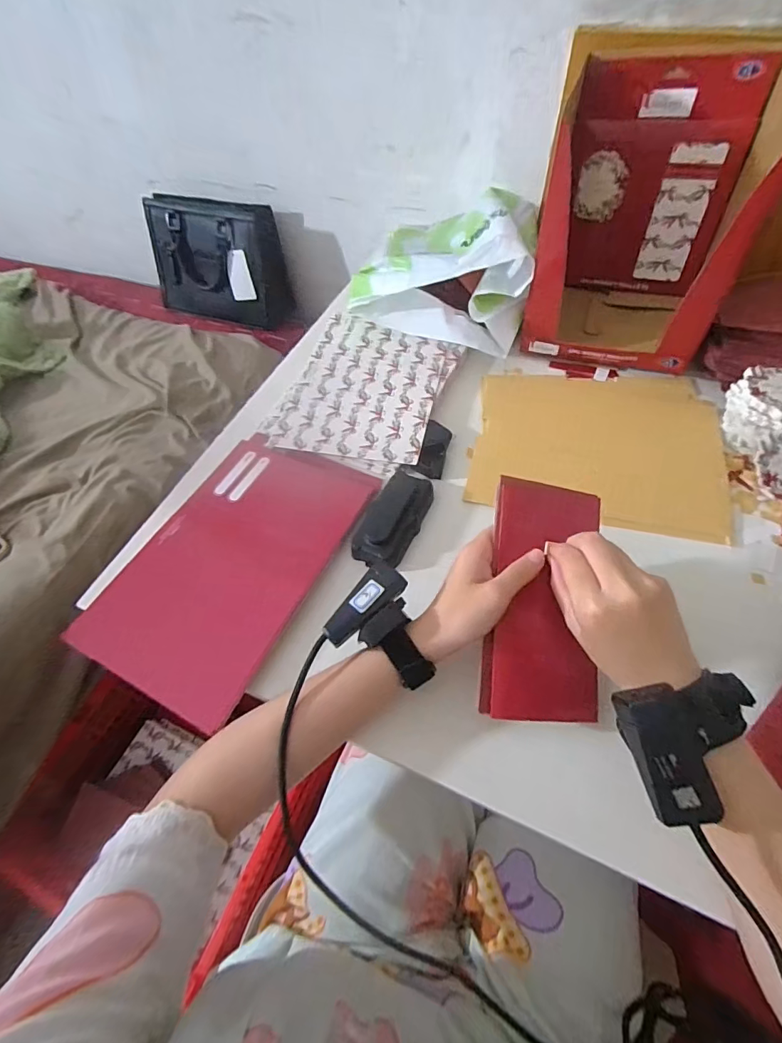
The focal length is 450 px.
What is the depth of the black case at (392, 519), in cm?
45.9
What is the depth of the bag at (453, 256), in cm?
61.1
